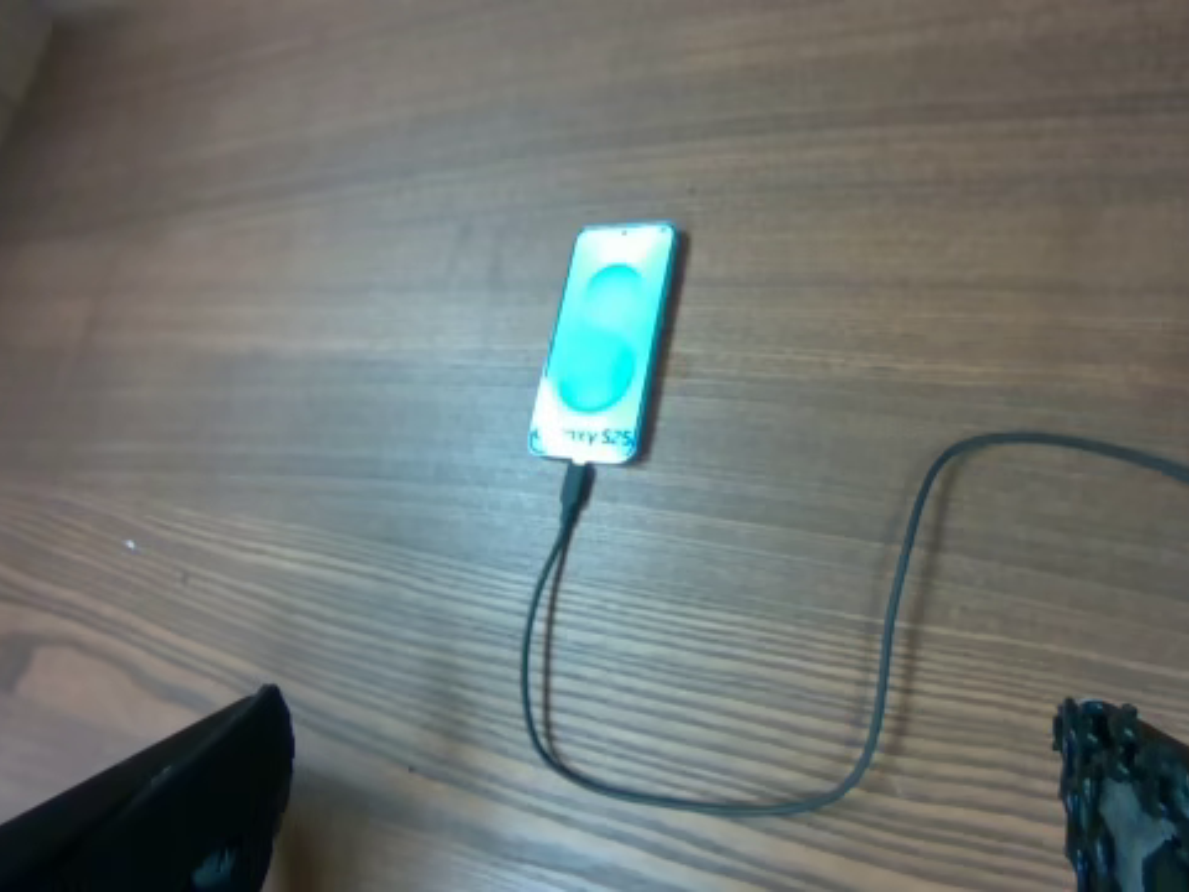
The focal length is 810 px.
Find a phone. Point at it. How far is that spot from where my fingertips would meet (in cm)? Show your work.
Where the fingertips would meet: at (676, 739), depth ≈ 9.5 cm
Phone: at (590, 410), depth ≈ 45.5 cm
Forward = object depth - fingertip depth = 45.5 - 9.5 = 36.0 cm
Right of the fingertips ≈ -4.9 cm
Down from the fingertips ≈ -5.4 cm
Total distance = √(forward² + right² + down²) = √(36.0² + (-4.9)² + (-5.4)²) = 36.7 cm
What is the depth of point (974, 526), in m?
0.371
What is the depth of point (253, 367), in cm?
58.1
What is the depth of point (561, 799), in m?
0.403
